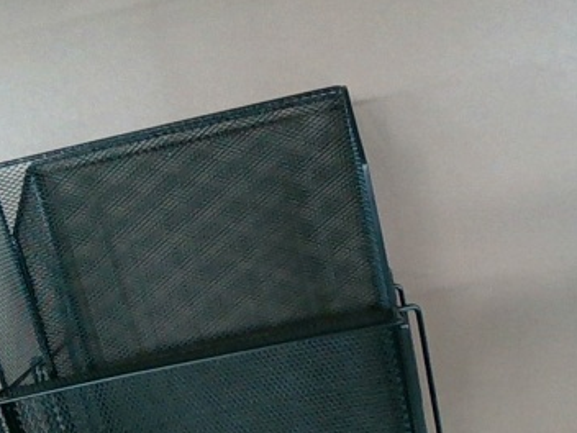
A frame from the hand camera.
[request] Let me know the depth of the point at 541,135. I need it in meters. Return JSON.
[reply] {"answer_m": 0.482}
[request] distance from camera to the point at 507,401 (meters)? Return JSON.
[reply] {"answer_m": 0.502}
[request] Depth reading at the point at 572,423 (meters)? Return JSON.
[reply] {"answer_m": 0.502}
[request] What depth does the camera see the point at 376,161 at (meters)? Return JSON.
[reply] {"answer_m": 0.486}
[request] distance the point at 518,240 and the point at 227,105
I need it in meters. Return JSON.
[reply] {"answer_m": 0.244}
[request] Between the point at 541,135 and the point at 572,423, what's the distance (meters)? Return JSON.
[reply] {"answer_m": 0.233}
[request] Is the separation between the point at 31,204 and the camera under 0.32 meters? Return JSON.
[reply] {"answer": false}
